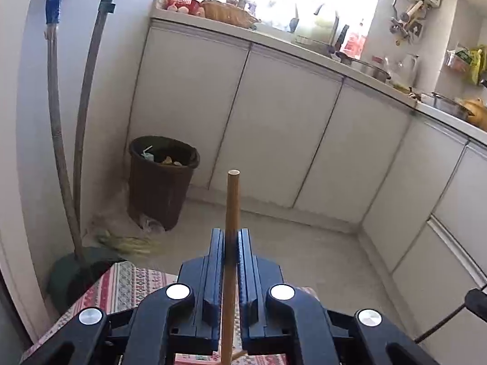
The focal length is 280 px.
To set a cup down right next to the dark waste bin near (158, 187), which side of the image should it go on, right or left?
Left
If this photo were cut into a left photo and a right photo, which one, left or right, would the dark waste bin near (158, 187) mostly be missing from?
Right
